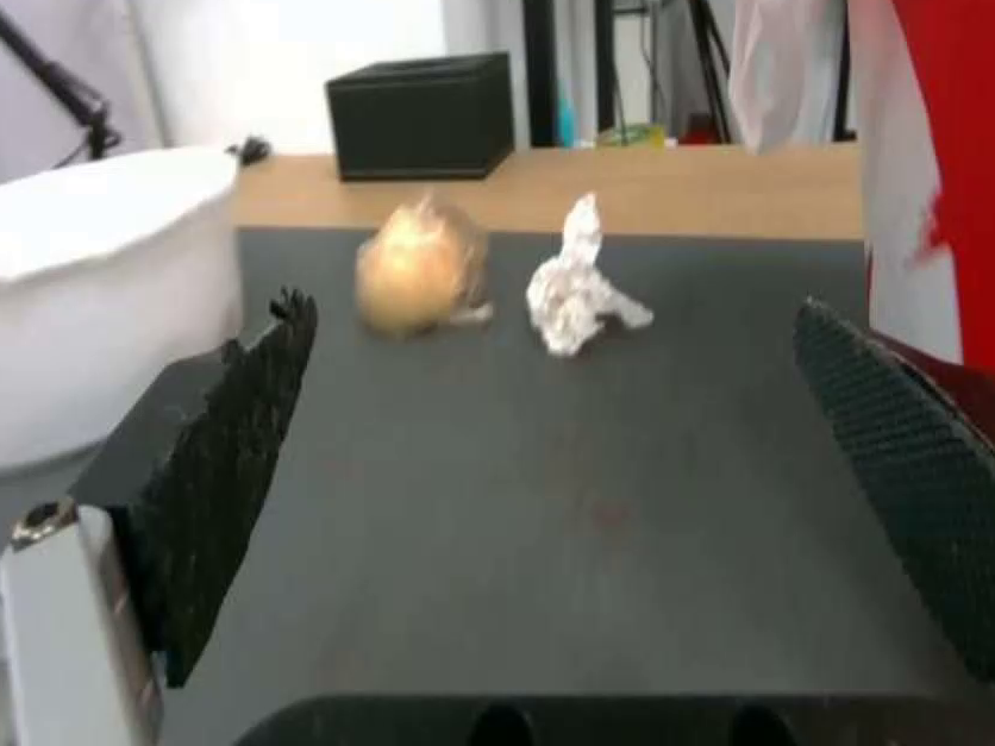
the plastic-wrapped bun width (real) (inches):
3.5
